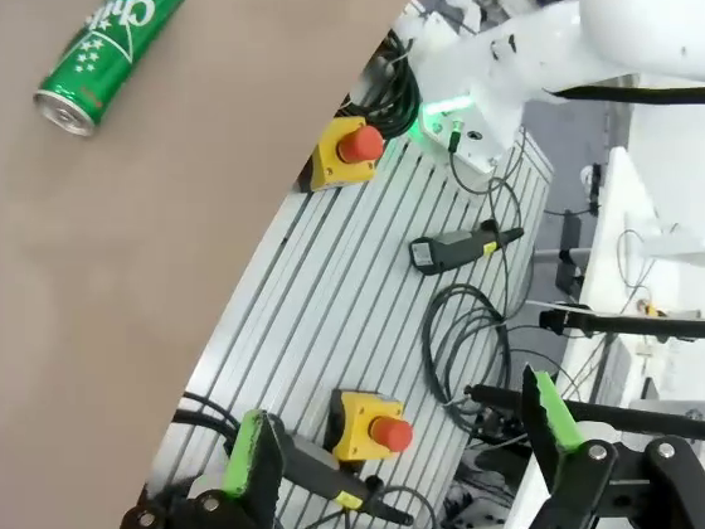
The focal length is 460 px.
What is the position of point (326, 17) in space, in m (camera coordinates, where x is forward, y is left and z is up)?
(0.395, 0.026, 0.237)

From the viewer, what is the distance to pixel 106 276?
0.933 feet

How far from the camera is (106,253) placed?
28.5 cm

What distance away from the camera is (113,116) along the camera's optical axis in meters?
0.286

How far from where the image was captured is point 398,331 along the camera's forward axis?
2.008ft

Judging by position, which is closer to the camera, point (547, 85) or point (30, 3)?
point (30, 3)

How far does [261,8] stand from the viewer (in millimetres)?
353

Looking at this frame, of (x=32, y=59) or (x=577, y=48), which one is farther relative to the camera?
(x=577, y=48)

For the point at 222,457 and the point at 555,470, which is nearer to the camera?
the point at 555,470

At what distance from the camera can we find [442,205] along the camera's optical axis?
0.657 m

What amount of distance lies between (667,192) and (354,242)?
229.5cm

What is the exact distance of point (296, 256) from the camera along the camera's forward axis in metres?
0.521

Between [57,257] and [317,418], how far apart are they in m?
0.371

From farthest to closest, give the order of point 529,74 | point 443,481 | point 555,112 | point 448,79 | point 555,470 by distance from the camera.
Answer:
point 555,112 → point 443,481 → point 448,79 → point 529,74 → point 555,470

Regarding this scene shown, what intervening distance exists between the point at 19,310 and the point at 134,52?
18.5cm

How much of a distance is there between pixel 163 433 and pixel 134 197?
0.173 m

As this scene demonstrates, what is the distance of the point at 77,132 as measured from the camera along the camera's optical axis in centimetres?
26.9

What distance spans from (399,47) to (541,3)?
203.0cm

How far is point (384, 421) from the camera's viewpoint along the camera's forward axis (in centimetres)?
50.0

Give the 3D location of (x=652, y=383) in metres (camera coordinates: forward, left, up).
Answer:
(0.981, -0.778, -0.309)

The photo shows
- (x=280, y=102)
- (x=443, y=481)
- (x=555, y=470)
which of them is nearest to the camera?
(x=555, y=470)

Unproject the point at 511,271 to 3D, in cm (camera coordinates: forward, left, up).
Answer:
(76.0, -27.6, -1.2)

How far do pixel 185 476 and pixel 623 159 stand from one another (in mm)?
991
